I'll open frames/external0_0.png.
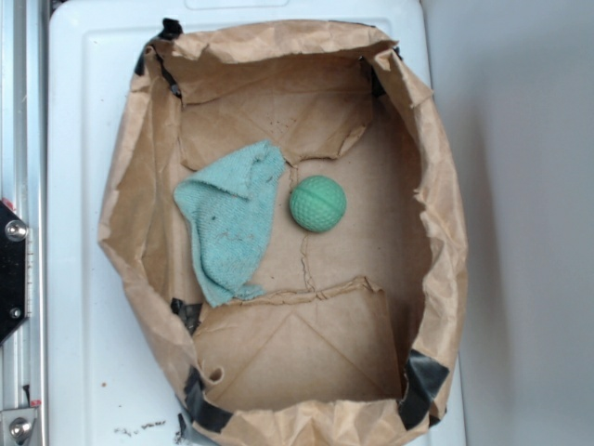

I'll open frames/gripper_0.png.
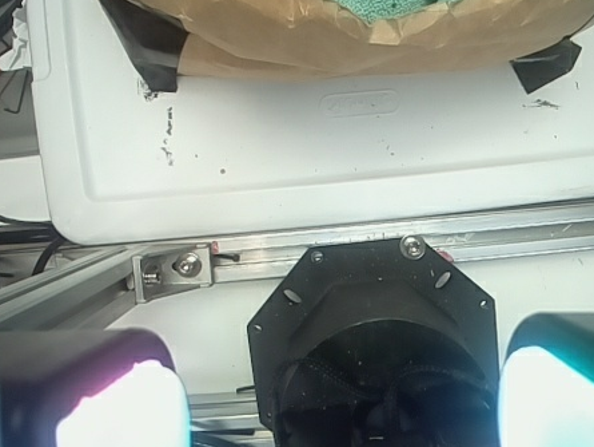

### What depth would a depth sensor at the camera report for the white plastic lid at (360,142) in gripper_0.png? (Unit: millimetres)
About 265 mm.

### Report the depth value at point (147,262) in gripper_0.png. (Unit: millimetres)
About 261 mm.

